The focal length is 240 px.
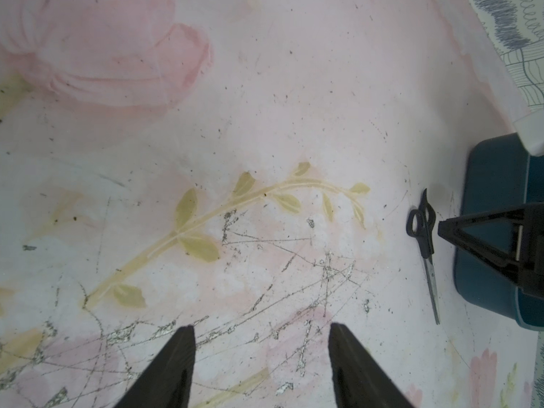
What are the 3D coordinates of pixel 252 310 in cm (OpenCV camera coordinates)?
(-1.6, 7.5, 18.4)

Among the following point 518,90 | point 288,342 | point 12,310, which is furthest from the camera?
point 518,90

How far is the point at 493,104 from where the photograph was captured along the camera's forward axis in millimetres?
417

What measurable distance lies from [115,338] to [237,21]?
21.3cm

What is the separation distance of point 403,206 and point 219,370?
0.245 m

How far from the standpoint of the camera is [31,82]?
11.8cm

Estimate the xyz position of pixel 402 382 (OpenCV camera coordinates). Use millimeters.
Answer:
(148, 191, 285)

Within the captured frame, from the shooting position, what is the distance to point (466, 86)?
0.365m

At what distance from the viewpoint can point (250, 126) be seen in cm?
18.3

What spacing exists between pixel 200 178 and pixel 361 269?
0.181 meters

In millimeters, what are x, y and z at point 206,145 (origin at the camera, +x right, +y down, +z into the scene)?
(-45, -38, 165)

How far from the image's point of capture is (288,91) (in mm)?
201

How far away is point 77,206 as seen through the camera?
128 millimetres

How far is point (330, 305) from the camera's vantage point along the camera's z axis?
0.226m

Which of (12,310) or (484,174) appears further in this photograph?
(484,174)

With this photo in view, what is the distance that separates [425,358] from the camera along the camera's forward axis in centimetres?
31.0

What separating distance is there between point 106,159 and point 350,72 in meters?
0.222

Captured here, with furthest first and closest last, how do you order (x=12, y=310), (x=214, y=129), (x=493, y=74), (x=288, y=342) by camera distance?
(x=493, y=74)
(x=288, y=342)
(x=214, y=129)
(x=12, y=310)

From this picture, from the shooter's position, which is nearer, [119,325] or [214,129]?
[119,325]

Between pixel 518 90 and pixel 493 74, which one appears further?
pixel 518 90

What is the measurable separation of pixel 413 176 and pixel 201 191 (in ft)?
0.835

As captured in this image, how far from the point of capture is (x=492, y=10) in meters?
0.406

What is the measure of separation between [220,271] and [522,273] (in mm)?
236
